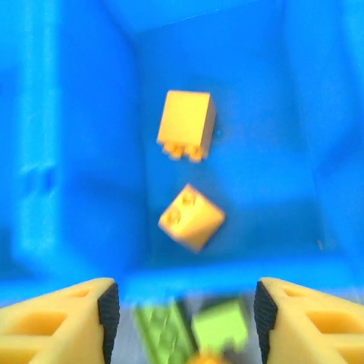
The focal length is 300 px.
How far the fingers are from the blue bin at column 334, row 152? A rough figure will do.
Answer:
4 in
